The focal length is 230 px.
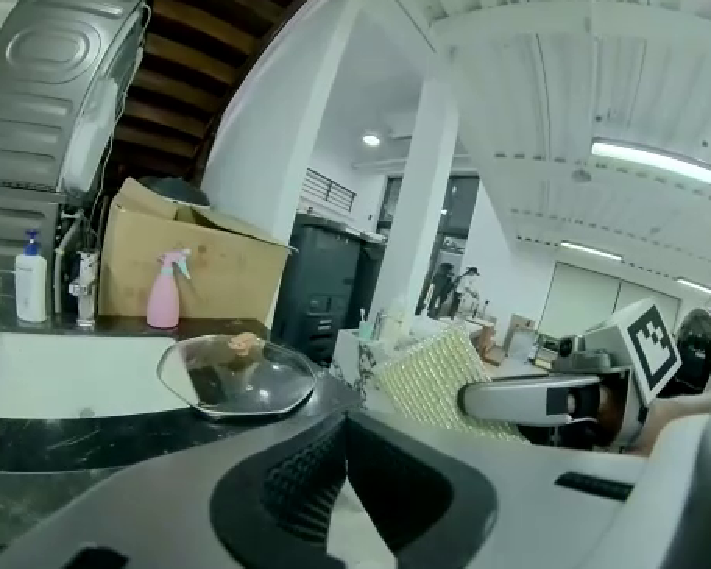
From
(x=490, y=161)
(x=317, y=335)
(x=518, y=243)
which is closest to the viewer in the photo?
(x=317, y=335)

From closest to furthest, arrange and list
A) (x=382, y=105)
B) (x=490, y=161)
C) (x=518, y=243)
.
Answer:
(x=490, y=161) < (x=382, y=105) < (x=518, y=243)

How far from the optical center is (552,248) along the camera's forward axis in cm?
473.1

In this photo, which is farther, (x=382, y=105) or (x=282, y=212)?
(x=382, y=105)

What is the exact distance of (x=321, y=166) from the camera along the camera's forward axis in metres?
5.50

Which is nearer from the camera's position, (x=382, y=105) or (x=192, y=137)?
(x=192, y=137)

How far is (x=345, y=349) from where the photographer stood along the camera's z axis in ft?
3.48

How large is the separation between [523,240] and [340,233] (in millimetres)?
5681

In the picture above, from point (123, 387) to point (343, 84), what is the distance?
192.12 inches

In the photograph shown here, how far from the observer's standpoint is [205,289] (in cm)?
61.1

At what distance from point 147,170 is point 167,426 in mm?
2595

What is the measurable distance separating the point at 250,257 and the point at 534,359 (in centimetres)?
587.4

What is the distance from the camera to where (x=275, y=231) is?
3.209ft

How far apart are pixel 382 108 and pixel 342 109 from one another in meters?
0.82

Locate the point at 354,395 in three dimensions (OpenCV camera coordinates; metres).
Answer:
(0.001, 0.230, 0.459)

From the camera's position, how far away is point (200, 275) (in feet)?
1.93

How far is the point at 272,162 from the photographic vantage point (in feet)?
3.48

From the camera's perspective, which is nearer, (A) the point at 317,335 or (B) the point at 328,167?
(A) the point at 317,335

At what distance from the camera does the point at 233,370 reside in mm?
412

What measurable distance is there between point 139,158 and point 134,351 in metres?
2.39

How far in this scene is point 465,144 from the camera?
227.3 centimetres

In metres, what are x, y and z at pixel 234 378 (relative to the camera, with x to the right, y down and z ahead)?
(-0.224, 0.174, 0.386)

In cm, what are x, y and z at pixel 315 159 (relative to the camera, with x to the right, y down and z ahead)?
(-92.3, -303.3, 532.1)
